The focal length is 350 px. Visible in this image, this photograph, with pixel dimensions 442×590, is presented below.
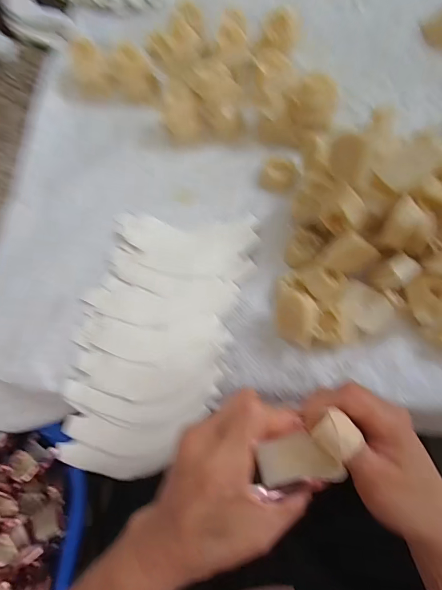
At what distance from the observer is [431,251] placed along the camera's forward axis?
1.033 feet

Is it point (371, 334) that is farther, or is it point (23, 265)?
point (23, 265)

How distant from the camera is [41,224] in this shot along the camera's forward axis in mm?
368

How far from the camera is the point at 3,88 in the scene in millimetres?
444

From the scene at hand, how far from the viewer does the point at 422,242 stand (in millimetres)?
310

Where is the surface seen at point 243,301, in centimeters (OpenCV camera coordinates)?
(2.2, 0.6, 33.6)

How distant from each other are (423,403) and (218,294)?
0.673 ft

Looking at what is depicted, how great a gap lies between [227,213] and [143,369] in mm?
179

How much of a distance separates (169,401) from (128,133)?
306mm

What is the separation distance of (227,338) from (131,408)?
0.102 m

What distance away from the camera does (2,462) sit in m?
0.431

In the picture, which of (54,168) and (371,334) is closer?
(371,334)

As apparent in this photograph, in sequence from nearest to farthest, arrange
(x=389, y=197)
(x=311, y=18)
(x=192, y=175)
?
(x=389, y=197) → (x=192, y=175) → (x=311, y=18)

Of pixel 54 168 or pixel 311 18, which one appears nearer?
pixel 54 168

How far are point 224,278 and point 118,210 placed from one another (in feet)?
0.458

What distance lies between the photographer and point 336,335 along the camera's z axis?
0.305 m

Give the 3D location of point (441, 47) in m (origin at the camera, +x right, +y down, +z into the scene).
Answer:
(0.284, -0.318, 0.452)

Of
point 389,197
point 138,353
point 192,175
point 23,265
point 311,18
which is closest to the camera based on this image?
point 389,197

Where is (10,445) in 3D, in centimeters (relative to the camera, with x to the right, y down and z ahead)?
(-26.3, 18.7, 43.7)

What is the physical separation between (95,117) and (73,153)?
2.14 inches

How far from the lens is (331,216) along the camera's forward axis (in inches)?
12.16

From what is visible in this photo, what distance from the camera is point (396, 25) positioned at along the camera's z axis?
18.11 inches

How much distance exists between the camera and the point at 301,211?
340 millimetres
